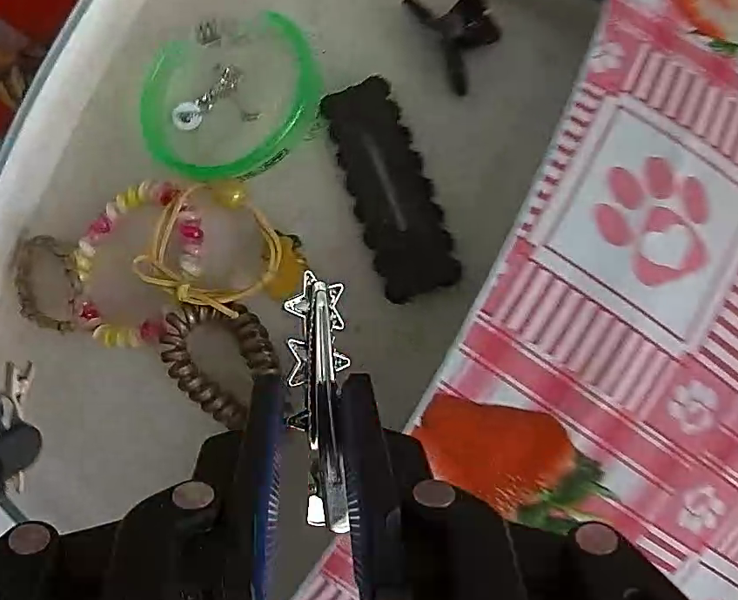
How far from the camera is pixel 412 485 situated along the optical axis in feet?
0.28

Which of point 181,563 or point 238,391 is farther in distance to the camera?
point 238,391

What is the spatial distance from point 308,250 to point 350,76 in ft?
0.23

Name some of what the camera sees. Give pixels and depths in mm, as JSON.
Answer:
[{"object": "star-trimmed clip", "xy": [317, 351], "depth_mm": 126}]

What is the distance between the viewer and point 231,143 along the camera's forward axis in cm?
20.0

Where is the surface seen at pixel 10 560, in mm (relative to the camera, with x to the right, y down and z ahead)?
(-51, 40, 59)

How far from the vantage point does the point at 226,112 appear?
0.658ft

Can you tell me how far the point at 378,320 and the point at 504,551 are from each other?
0.398ft

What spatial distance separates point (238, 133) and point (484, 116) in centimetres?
9.5

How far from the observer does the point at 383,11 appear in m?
0.19

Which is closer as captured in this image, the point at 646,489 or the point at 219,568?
the point at 219,568

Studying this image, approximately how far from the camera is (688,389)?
16.7cm

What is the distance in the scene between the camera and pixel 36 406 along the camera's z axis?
22.2 cm

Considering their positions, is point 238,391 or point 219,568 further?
point 238,391

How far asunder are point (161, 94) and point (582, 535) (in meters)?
0.22

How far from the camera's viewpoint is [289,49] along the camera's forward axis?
19.6 cm

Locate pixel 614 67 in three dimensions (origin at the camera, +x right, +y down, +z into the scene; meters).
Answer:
(0.096, -0.085, 0.175)

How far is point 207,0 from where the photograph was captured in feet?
0.69
